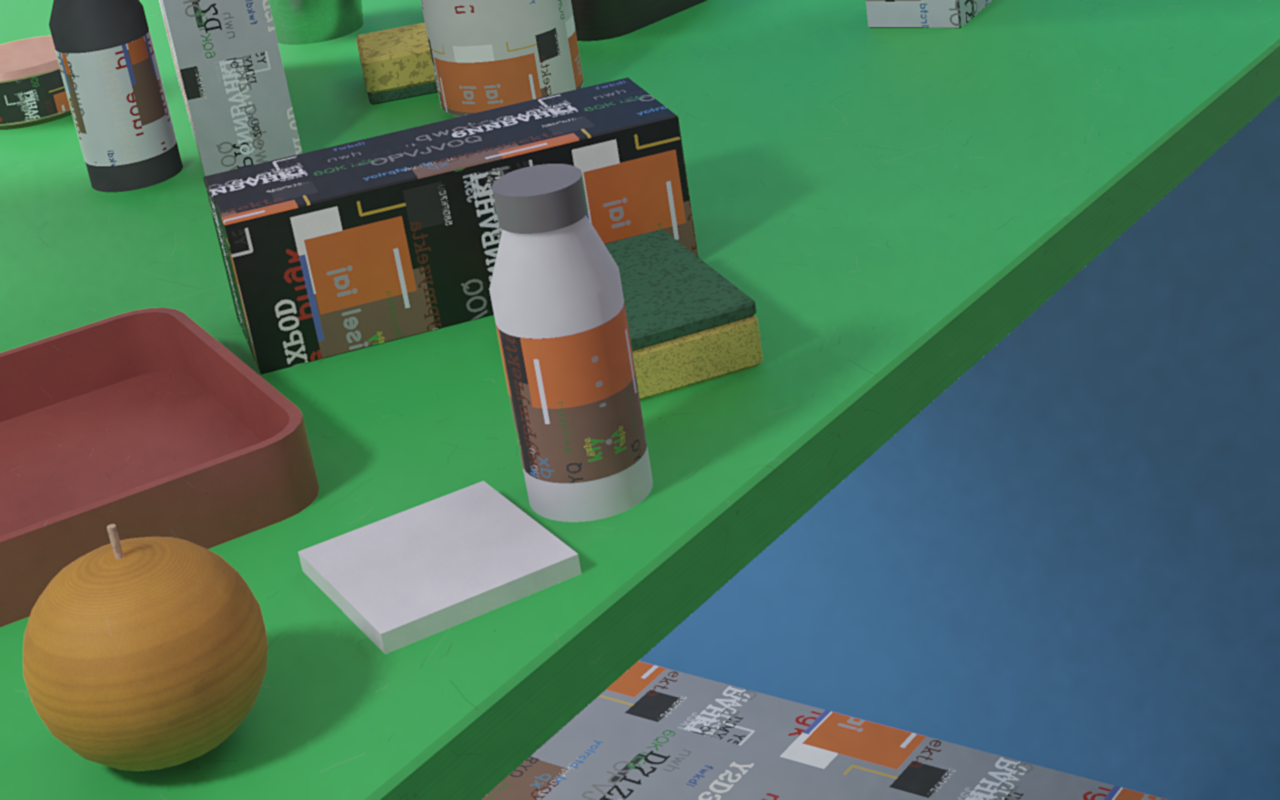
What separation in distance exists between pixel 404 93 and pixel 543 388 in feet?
1.800

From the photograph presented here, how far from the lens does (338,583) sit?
0.707 meters

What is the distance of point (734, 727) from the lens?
2.085 metres

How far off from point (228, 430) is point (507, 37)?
369 mm

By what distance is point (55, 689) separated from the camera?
60.6cm

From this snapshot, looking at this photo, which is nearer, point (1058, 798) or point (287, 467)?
point (287, 467)

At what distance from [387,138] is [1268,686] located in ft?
3.622

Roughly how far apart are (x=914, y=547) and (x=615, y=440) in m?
1.238

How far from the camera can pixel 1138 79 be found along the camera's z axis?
3.528ft

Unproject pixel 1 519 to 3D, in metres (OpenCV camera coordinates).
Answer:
(-0.237, 0.044, 0.798)

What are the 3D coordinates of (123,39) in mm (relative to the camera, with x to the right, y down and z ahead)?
(-269, -187, 1120)

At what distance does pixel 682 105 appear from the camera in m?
1.145

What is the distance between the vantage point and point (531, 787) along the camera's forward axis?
2044 millimetres

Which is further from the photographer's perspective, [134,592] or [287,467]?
[287,467]

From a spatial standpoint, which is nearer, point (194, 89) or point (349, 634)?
point (349, 634)

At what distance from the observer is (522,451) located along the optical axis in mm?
740

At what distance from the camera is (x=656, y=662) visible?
7.231 feet
